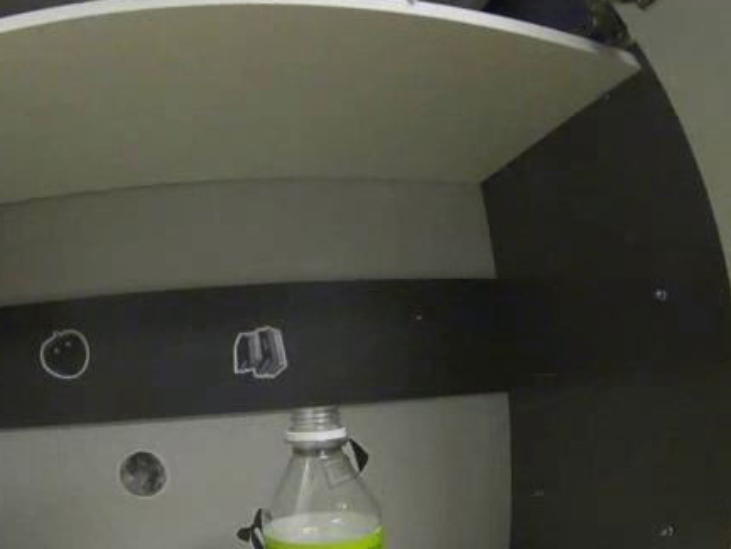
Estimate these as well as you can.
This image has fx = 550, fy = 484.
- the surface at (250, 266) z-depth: 458 mm
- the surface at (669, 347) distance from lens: 297 mm
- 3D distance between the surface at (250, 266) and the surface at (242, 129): 137 mm
